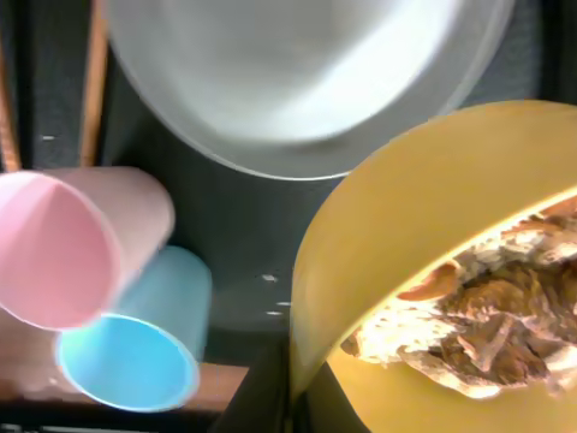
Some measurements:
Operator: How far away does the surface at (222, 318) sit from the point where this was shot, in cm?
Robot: ~30.6 centimeters
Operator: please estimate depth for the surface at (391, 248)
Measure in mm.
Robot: ~68 millimeters
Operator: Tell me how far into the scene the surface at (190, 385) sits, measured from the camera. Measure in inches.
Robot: ~8.4 inches
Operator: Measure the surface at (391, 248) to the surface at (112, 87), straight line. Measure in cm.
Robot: ~21.1 centimeters
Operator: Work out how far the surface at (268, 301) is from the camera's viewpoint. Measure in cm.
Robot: ~29.5 centimeters
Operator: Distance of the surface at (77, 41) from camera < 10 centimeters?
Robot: no
